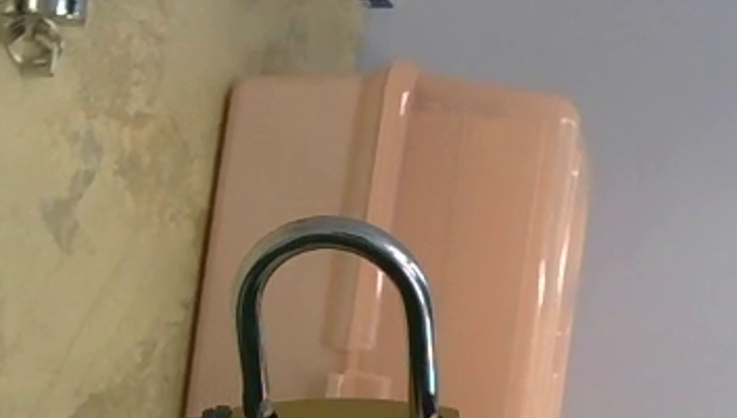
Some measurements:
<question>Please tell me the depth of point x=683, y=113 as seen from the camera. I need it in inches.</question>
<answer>30.3 in</answer>
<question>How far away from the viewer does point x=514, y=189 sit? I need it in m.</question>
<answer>0.494 m</answer>
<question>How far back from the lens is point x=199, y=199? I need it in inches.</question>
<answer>21.3 in</answer>
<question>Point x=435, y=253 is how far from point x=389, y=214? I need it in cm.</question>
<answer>3.4 cm</answer>
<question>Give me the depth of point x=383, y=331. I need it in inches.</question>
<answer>19.6 in</answer>
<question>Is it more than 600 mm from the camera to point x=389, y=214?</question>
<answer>No</answer>
